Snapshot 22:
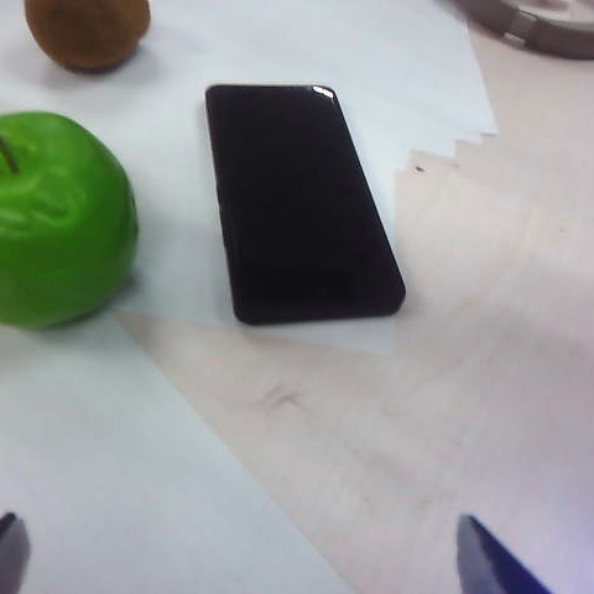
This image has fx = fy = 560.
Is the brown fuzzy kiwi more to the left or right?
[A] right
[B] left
B
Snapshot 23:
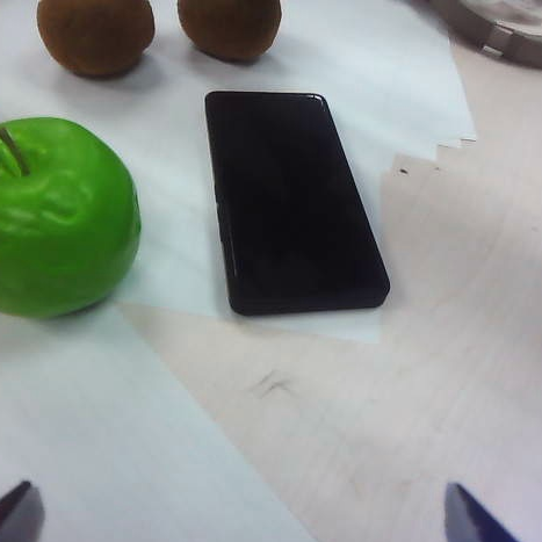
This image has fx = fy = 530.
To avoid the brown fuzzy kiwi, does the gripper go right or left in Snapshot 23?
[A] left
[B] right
B
